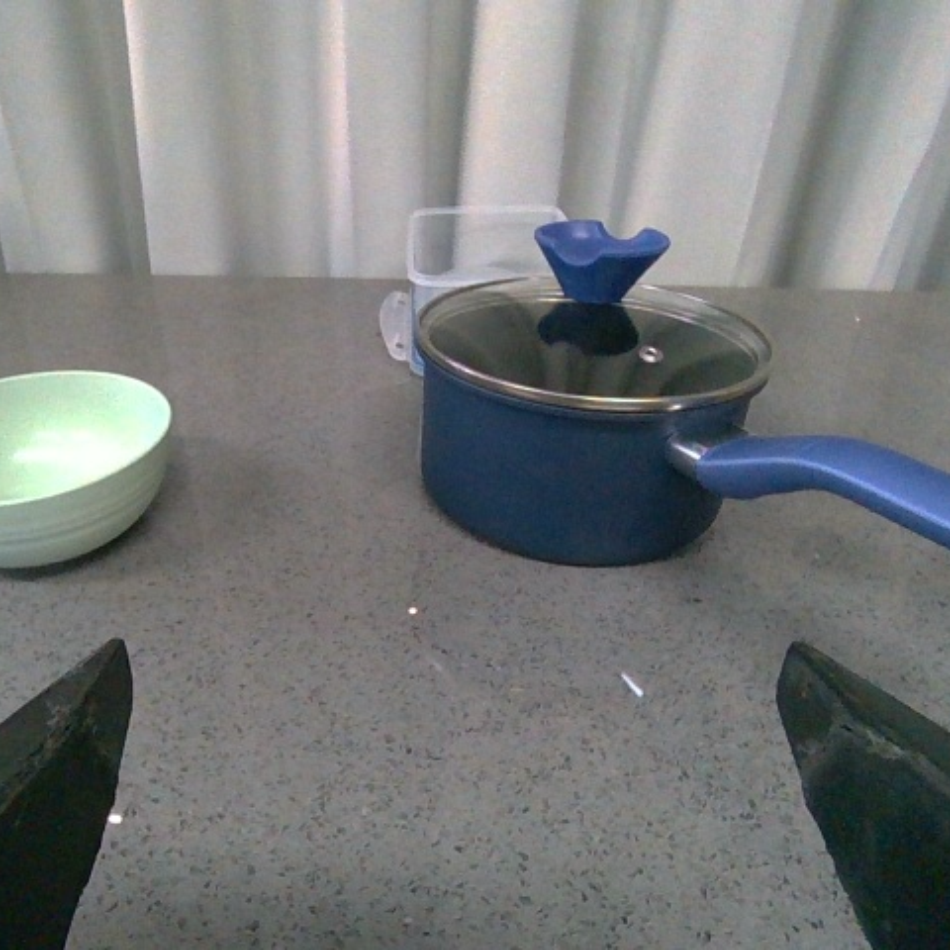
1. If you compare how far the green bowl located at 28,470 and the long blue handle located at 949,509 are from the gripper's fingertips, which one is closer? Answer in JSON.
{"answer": "long blue handle"}
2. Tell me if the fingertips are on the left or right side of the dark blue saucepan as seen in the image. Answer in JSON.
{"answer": "left"}
